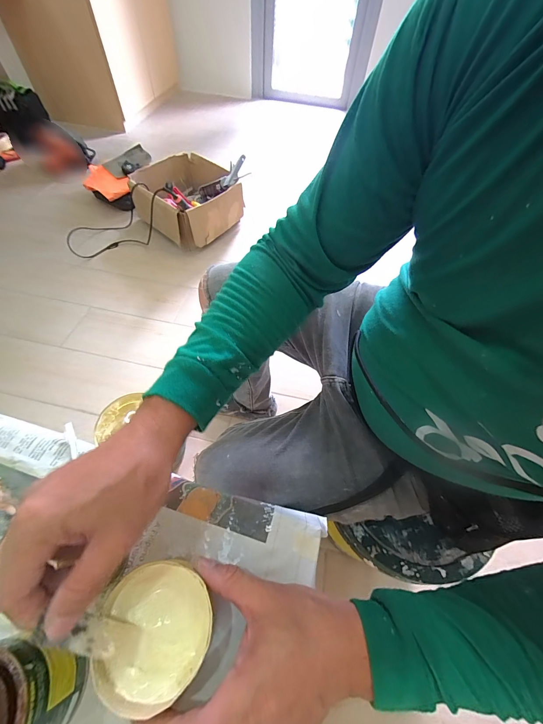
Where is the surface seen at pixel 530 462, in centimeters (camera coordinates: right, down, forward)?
(19.0, 7.3, 21.4)

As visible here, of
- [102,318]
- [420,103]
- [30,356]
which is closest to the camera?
[420,103]

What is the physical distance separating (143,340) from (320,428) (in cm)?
81.1

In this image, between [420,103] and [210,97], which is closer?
[420,103]

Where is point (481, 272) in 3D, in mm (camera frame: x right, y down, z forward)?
(146, -62, 202)

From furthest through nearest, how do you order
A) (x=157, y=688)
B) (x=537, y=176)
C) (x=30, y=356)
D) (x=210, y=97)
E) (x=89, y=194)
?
1. (x=210, y=97)
2. (x=89, y=194)
3. (x=30, y=356)
4. (x=157, y=688)
5. (x=537, y=176)

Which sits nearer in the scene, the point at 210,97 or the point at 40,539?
the point at 40,539

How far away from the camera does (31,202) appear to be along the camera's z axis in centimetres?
131.2

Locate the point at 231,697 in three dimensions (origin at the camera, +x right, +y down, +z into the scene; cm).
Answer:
(-2.5, 20.9, 18.2)

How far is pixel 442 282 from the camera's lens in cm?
23.8

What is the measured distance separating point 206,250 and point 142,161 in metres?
0.569

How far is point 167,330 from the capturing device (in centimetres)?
107.3

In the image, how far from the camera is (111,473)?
19.4cm

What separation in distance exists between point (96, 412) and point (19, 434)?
61.5cm

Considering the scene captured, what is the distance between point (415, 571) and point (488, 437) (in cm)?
34.3

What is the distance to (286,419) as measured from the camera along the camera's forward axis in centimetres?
49.2

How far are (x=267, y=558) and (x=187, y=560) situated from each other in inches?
2.91

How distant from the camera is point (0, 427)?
0.322 meters

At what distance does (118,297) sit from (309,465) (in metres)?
1.022

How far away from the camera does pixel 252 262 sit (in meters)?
0.307

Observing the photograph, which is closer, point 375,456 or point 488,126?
point 488,126

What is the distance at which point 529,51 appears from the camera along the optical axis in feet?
0.456

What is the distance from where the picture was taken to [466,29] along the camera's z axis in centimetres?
15.3
